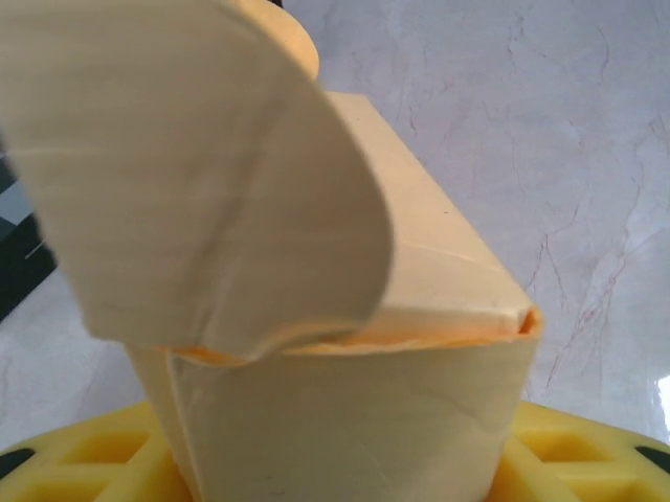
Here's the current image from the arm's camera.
(1) Estimate the real-world distance between the box near <345, 419> and the spot at <466, 198>. Tell me briefly.
Solution: Around 8.6in, point to point.
(2) Is it the case that the box near <345, 419> lies farther from the camera than the spot at <466, 198>? Return a boolean.
Solution: False
(3) Which is farther from the spot the photo was taken from, the spot at <476, 103> or the spot at <65, 36>? Answer in a sentence.
Solution: The farther one is the spot at <476, 103>.
(4) Checking: how far is the spot at <352, 50> from my camera right now? Answer in a sentence.
Solution: I'd estimate 14.6in.
